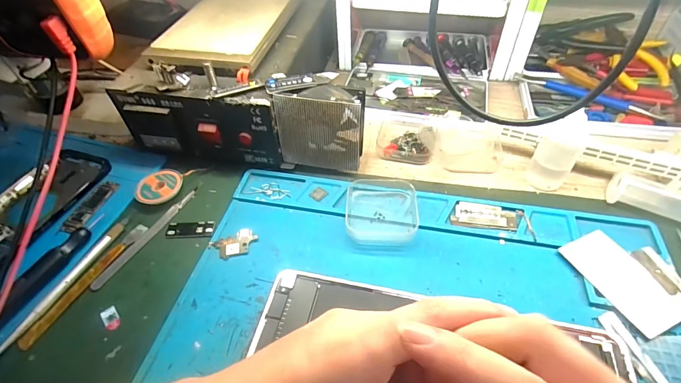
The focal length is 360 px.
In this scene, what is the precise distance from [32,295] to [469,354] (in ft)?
1.108

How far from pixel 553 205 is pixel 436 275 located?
136mm

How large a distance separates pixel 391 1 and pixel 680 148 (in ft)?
1.116

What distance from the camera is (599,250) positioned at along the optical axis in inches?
11.54

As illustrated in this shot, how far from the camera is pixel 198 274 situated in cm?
29.7

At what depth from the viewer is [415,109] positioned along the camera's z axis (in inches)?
17.29

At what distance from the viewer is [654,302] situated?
264mm

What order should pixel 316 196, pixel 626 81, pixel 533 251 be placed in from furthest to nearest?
pixel 626 81
pixel 316 196
pixel 533 251

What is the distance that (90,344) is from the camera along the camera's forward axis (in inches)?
10.36

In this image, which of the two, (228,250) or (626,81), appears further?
(626,81)

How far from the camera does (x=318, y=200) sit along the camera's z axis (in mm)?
346

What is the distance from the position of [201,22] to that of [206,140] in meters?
0.133

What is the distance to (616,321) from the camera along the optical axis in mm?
257

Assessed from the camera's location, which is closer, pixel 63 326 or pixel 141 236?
pixel 63 326

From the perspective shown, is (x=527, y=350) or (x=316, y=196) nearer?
(x=527, y=350)

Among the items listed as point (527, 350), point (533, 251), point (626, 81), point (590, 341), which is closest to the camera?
point (527, 350)

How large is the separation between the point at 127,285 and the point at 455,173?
32.1 centimetres

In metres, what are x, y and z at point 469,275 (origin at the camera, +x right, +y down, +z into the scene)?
(0.105, 0.068, 0.290)

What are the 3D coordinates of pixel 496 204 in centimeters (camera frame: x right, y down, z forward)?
(14.5, 1.2, 33.2)

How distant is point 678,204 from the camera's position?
1.065ft

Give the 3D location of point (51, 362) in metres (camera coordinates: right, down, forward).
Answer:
(-0.209, 0.123, 0.257)

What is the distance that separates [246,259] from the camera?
12.06 inches
